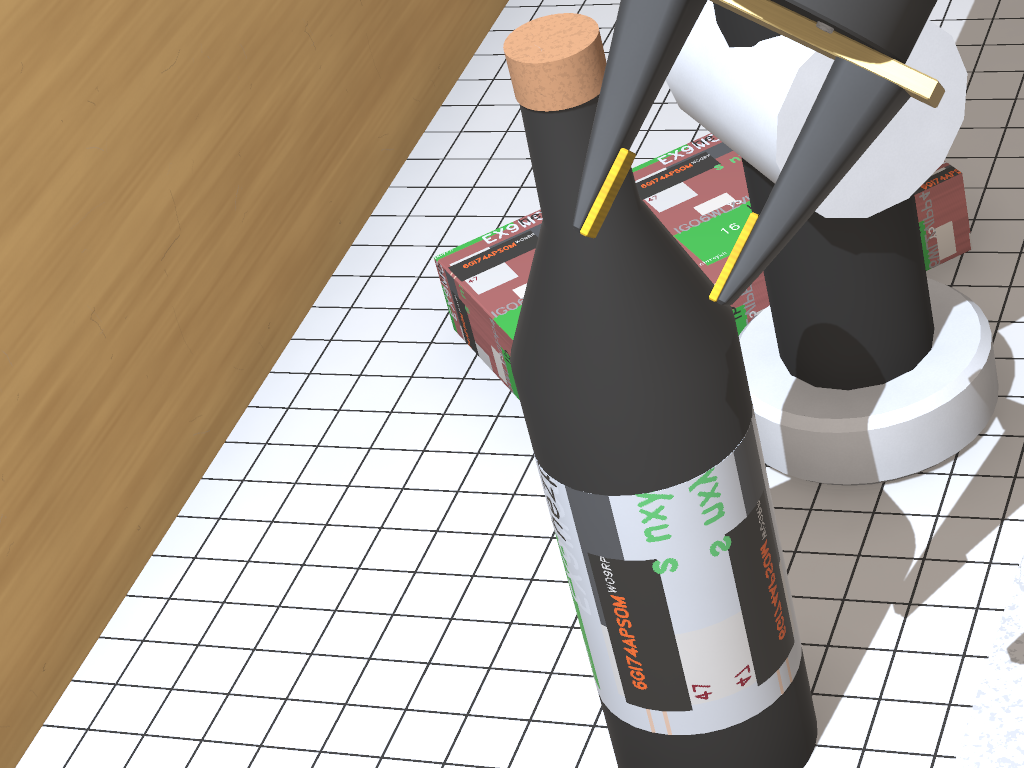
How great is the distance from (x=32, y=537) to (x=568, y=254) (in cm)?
32.4

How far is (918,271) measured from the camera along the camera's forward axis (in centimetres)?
105.0

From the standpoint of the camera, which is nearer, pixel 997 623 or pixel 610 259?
pixel 610 259

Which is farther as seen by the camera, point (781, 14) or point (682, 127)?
point (682, 127)

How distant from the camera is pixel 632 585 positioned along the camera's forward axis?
0.877 meters

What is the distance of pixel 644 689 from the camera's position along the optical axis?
2.978 ft

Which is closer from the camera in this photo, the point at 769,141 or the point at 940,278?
the point at 769,141

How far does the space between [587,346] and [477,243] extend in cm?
37.7

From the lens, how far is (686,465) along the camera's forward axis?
0.848m

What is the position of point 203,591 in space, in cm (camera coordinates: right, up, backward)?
(-13.1, -8.8, -110.6)

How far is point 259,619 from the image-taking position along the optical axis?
108.3 centimetres

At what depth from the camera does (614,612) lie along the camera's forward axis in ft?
2.920

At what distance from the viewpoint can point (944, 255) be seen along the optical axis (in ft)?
3.870

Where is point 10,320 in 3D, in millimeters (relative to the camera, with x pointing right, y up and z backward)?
(-198, 25, -1028)

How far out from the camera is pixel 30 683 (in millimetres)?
1049

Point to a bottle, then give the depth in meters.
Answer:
(649,455), 0.843 meters

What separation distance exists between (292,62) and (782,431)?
0.329m

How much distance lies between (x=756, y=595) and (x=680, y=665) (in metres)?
0.036
